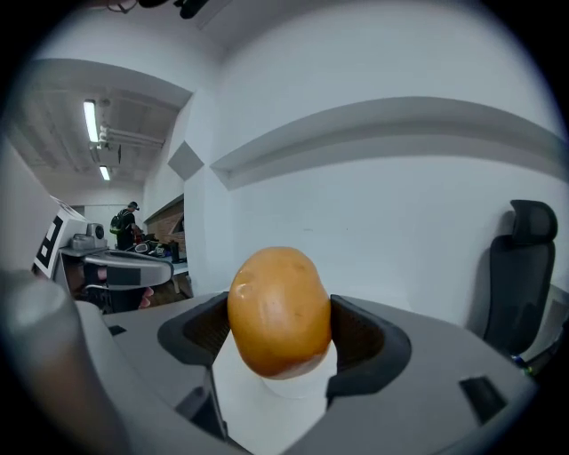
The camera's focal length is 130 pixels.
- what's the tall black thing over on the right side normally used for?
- it's an office chair, used for sitting on, usually at a desk.
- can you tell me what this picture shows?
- a gripper holding a roundish orange-brown item in a white-walled room, with a black office chair on the right and a person standing by a cluttered work area in the background on the left.
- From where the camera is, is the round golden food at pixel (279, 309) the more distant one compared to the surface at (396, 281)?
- no
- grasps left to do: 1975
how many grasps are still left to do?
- 1975 grasps
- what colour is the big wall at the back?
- white
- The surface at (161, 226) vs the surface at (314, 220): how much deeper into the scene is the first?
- Roughly 148.4 cm farther from the camera.
